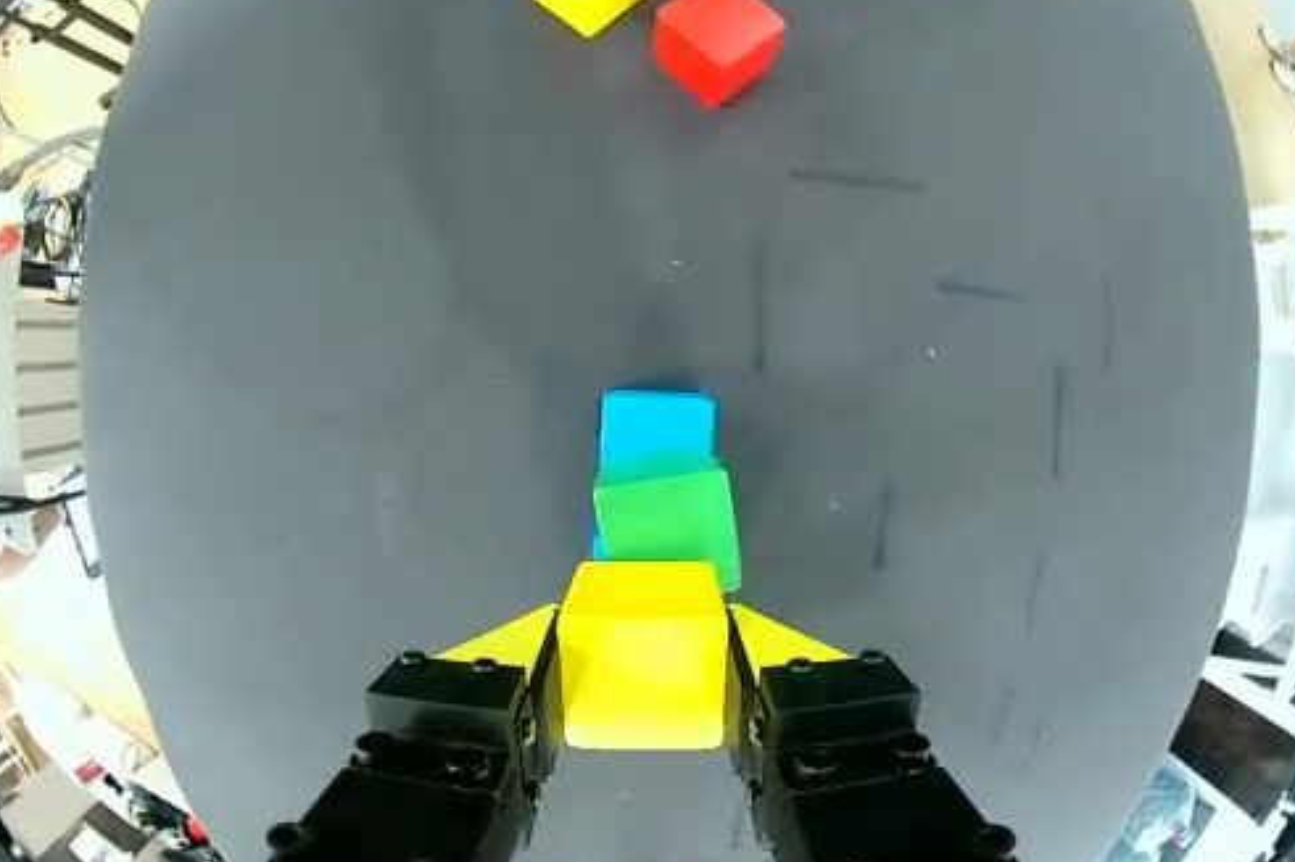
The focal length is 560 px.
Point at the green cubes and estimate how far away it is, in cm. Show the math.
Pixel: (665, 517)
Endpoints: (597, 521), (734, 521)
Size in pixels = 734 - 597 = 137 px
True size ~ 3.0 cm
Distance = focal length * true size / size in pixels = 560 * 3.0 / 137 = 12.3 cm
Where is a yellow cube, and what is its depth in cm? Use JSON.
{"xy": [642, 647], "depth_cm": 8.7}
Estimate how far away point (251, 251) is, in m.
0.166
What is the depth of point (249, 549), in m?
0.177
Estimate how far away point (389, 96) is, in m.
0.163
